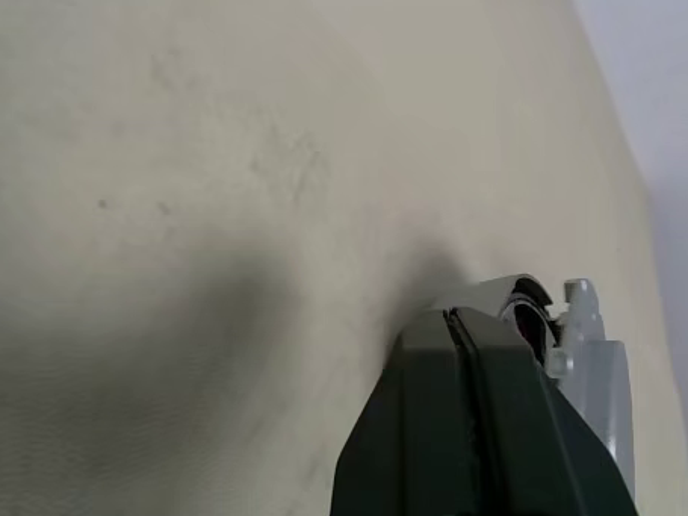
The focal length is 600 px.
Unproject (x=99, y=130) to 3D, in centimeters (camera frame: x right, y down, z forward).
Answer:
(-4.1, -2.1, 10.3)

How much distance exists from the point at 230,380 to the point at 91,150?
1.87 inches

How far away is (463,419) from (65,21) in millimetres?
90

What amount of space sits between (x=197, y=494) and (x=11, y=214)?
0.054 meters

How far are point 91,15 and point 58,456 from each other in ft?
0.240

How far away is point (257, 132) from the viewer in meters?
0.138

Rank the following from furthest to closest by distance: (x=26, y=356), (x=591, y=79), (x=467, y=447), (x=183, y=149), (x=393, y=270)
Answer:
(x=591, y=79) → (x=393, y=270) → (x=183, y=149) → (x=26, y=356) → (x=467, y=447)

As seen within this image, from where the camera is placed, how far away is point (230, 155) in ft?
0.423

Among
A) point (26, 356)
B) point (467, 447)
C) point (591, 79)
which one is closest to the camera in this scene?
point (467, 447)

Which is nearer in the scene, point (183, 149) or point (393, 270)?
point (183, 149)

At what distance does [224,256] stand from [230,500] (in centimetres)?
4.6

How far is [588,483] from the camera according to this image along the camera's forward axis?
2.36 inches

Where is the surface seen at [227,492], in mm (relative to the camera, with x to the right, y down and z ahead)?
(-21, 42, 108)

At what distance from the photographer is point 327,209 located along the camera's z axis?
154 mm

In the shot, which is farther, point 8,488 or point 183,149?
point 183,149

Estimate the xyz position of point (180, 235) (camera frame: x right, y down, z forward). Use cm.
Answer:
(-3.0, -0.4, 11.2)

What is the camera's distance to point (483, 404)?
0.067 meters

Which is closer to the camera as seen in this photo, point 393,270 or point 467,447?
point 467,447

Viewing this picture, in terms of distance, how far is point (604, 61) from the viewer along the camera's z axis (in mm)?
656

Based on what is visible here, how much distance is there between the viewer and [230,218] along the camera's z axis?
0.408 ft

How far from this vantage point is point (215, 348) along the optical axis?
11.3cm

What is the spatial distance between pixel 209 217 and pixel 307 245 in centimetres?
3.1

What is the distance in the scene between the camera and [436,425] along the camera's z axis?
0.215ft
